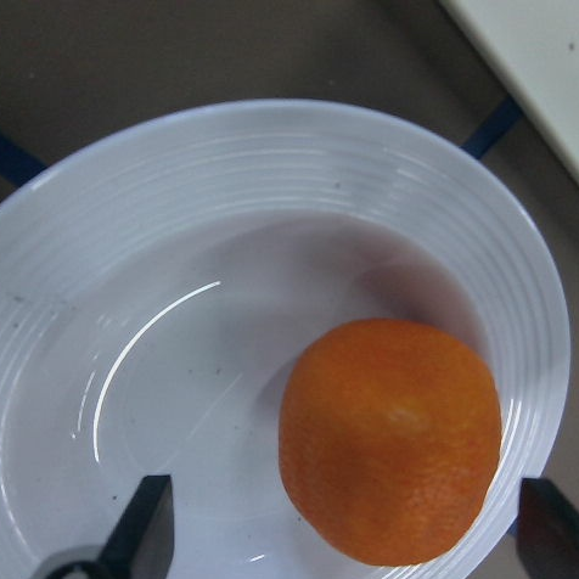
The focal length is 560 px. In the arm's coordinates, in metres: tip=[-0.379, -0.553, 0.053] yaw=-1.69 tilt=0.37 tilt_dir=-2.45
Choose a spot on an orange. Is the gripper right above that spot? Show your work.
Orange: pixel (392, 414)
Where the gripper would land: (333, 483)
Error right in the picture ≈ 0.018 m
Error up in the picture ≈ 0.020 m
Picture right, in the arm's axes = (cos(yaw), sin(yaw)) = (cos(-1.69), sin(-1.69)) = (-0.119, -0.993)
Picture up, in the arm's axes = (-sin(yaw), cos(yaw)) = (0.993, -0.119)
Move = error right × picture right + error up × picture up = 0.018 × (-0.119, -0.993) + 0.020 × (0.993, -0.119) = (0.018, -0.020) m
Target = tip + move = (-0.379, -0.553) + (0.018, -0.020) = (-0.361, -0.573) m
Distance to move = √(0.018² + (-0.020)²) = 0.027 m
Lined up (within 0.02 m)? 0.027 ≥ 0.02, so no
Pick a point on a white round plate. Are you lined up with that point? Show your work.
White round plate: pixel (107, 337)
Where the gripper would land: (333, 483)
Error right in the picture ≈ -0.059 m
Error up in the picture ≈ 0.039 m
Picture right, in the arm's axes = (cos(yaw), sin(yaw)) = (cos(-1.69), sin(-1.69)) = (-0.119, -0.993)
Picture up, in the arm's axes = (-sin(yaw), cos(yaw)) = (0.993, -0.119)
Move = error right × picture right + error up × picture up = -0.059 × (-0.119, -0.993) + 0.039 × (0.993, -0.119) = (0.046, 0.054) m
Target = tip + move = (-0.379, -0.553) + (0.046, 0.054) = (-0.333, -0.499) m
Distance to move = √(0.046² + 0.054²) = 0.071 m
Lined up (within 0.02 m)? 0.071 ≥ 0.02, so no
